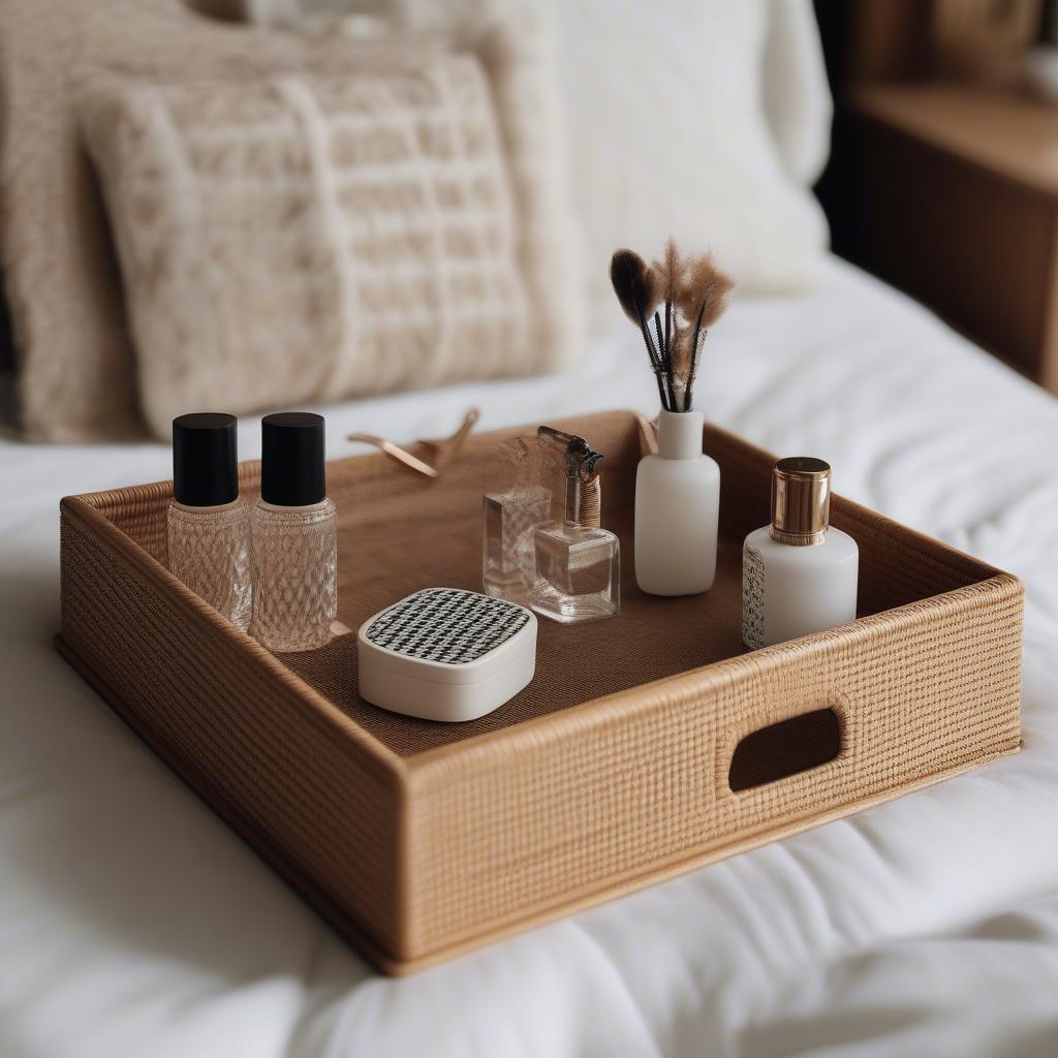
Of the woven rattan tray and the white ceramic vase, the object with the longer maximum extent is the woven rattan tray.
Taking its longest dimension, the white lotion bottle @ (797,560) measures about 9 cm.
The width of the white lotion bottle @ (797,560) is 6 cm.
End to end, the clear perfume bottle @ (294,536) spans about 12 cm.
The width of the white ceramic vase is 5 cm.
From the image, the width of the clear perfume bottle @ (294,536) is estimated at 4 cm.
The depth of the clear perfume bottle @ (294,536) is 117 cm.
